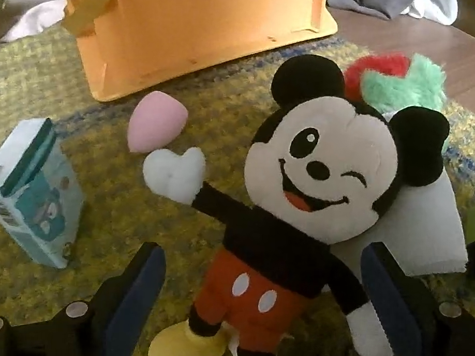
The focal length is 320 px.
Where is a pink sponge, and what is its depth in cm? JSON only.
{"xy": [150, 120], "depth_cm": 20.8}
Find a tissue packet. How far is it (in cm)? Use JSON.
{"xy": [33, 194], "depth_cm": 12.4}
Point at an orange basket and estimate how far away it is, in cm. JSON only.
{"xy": [214, 9], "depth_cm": 26.9}
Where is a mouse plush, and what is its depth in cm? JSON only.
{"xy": [317, 173], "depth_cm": 11.0}
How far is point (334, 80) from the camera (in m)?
0.143
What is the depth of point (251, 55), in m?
0.327
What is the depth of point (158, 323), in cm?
13.5
